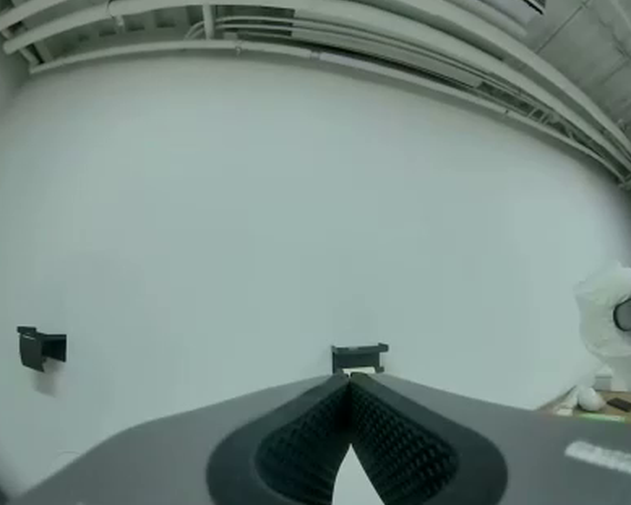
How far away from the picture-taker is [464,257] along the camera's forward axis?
36.96 inches

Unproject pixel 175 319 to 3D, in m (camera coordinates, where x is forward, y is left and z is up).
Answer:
(0.746, 0.454, -0.211)

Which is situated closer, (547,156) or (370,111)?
(370,111)

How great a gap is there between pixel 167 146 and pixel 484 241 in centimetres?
144.8

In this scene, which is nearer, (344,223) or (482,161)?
(344,223)

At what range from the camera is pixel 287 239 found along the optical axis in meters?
0.863

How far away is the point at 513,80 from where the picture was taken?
1111 millimetres

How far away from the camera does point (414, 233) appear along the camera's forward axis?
3.072 ft

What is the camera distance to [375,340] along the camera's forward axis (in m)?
0.801

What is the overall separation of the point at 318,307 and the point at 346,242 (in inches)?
10.02

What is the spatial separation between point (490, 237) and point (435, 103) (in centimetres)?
86.8

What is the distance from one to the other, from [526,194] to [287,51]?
1588 mm

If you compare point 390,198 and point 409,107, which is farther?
point 409,107

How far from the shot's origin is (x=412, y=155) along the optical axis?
3.461 feet

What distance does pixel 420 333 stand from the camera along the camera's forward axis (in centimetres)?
82.6

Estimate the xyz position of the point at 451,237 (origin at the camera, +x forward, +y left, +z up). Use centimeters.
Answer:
(95.5, -58.6, 6.4)

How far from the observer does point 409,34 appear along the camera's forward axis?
101.4 centimetres

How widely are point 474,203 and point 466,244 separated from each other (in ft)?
0.799

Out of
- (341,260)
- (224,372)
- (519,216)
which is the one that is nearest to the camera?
(224,372)

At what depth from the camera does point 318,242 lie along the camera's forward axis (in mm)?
874

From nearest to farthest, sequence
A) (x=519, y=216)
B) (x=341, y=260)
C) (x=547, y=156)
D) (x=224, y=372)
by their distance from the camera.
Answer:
(x=224, y=372)
(x=341, y=260)
(x=519, y=216)
(x=547, y=156)

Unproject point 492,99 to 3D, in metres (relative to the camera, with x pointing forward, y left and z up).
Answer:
(1.242, -1.168, 1.063)

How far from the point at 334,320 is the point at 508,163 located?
1.404 metres
